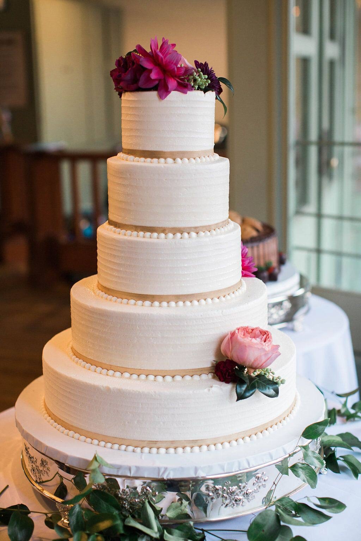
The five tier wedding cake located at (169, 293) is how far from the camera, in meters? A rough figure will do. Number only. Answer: 1.45
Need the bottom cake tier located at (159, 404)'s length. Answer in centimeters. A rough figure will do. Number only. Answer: 40
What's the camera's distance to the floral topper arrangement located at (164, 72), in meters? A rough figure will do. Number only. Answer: 1.40
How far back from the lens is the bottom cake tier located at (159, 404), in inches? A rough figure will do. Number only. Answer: 55
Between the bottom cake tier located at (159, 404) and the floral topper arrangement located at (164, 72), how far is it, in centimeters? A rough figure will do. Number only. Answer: 52
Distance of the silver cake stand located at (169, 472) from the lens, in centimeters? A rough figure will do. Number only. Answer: 135
